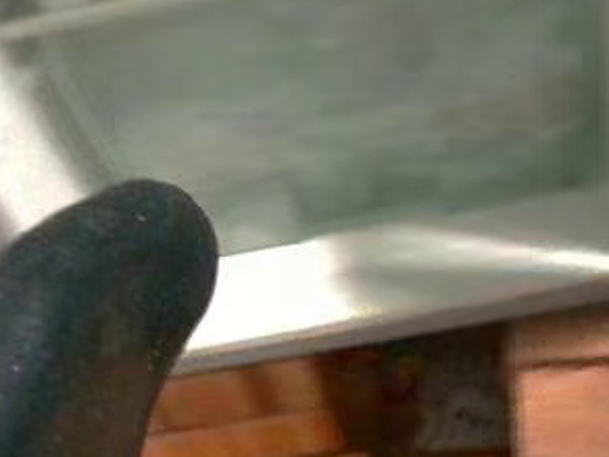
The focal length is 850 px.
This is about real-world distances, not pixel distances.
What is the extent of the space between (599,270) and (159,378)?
0.536 metres

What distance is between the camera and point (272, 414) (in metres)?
0.714

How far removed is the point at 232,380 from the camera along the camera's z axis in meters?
0.685

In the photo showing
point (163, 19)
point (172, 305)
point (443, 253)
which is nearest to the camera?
point (172, 305)

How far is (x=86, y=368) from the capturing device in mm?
71

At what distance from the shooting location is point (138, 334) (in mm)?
84

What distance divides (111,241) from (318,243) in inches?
23.19

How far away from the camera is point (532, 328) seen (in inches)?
24.51

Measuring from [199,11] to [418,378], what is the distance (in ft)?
1.542

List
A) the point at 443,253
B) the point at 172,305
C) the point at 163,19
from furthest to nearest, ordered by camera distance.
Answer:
1. the point at 443,253
2. the point at 163,19
3. the point at 172,305

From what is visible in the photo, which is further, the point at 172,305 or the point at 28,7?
the point at 28,7

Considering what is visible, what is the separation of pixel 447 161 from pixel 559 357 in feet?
0.534

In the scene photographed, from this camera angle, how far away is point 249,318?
0.640m

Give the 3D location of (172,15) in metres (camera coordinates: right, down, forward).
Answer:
(-0.083, -0.135, 0.543)

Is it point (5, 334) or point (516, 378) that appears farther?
point (516, 378)

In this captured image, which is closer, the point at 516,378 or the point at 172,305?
the point at 172,305

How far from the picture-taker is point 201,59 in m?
0.566

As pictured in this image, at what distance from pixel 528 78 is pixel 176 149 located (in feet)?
0.830

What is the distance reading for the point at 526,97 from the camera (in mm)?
585

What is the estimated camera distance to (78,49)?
55.9cm

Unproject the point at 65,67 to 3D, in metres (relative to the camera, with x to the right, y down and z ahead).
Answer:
(-0.155, -0.105, 0.569)

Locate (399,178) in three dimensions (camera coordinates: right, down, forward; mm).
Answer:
(72, -37, 638)

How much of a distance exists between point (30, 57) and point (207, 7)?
0.120 metres
